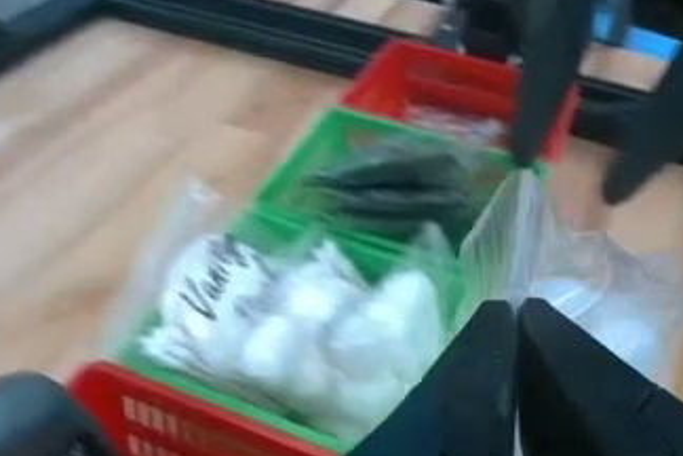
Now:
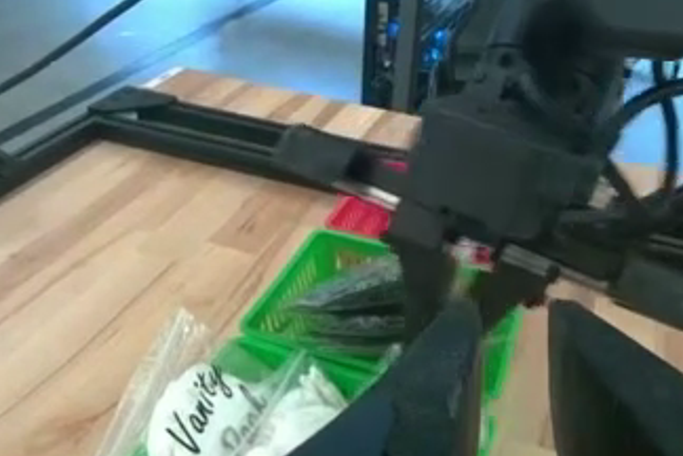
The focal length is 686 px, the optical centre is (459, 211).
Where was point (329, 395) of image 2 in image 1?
[345, 270]
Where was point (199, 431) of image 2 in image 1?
[213, 298]
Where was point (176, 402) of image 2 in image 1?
[189, 268]
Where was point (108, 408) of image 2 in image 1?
[123, 276]
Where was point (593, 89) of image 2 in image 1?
moved
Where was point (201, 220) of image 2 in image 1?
[212, 100]
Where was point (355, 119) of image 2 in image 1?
[369, 3]
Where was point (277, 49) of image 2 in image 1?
out of view
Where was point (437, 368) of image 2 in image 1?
on the gripper
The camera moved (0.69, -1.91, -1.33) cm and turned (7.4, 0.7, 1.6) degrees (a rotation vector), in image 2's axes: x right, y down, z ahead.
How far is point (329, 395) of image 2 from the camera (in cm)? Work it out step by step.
Same point in image 1: (345, 270)
Lens distortion: small
Corrected for the turn = (345, 270) rotated by (-7.4, -0.7, -1.6) degrees = (337, 364)
Parallax in y = 364 - 395 = -31 px
Pixels from centre = 364 - 211 = 153 px
Depth = (focal length * move down - pixels from centre * move ahead) / parallax = (686 * (-1.91) - 153 * (-1.33)) / (-31) = (-1310.26 - (-203.49)) / (-31) = -1106.77 / (-31) = 35.7 cm
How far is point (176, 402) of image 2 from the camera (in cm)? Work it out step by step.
Same point in image 1: (189, 268)
Lens distortion: small
Corrected for the turn = (189, 268) rotated by (-7.4, -0.7, -1.6) degrees = (177, 367)
Parallax in y = 367 - 402 = -35 px
Pixels from centre = 367 - 211 = 156 px
Depth = (focal length * move down - pixels from centre * move ahead) / parallax = (686 * (-1.91) - 156 * (-1.33)) / (-35) = (-1310.26 - (-207.48)) / (-35) = -1102.78 / (-35) = 31.5 cm
